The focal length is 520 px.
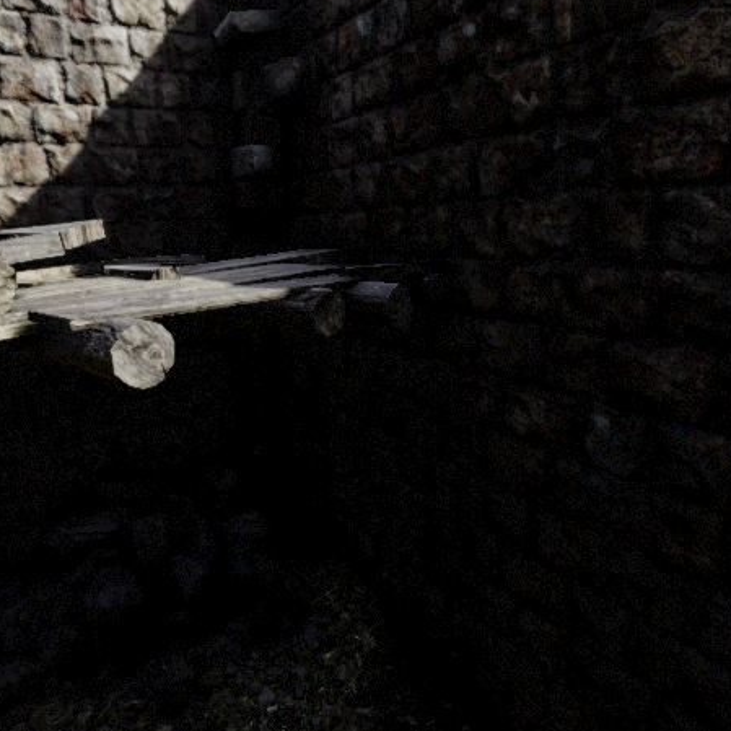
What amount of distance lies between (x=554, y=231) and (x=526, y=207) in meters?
0.30

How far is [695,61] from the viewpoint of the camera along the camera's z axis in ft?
9.66

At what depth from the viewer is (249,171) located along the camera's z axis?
621 centimetres

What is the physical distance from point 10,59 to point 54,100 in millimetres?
557

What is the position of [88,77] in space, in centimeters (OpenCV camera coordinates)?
(-338, -353, 593)

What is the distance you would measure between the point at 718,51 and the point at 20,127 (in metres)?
6.61

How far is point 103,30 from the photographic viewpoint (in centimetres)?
591

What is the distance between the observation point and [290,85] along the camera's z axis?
19.3ft

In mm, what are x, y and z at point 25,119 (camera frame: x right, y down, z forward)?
(-3967, -2879, 5642)

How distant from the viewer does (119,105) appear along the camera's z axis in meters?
6.19

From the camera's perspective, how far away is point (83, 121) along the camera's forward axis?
599 centimetres

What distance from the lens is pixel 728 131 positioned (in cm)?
289

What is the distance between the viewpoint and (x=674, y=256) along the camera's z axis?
3.20m

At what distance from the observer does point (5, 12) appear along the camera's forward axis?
5.33 meters

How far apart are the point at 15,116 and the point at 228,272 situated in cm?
411

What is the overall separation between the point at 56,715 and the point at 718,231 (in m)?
6.94

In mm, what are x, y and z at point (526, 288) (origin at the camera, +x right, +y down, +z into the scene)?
(1205, -605, 4021)

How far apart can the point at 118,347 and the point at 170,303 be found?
1.80 feet
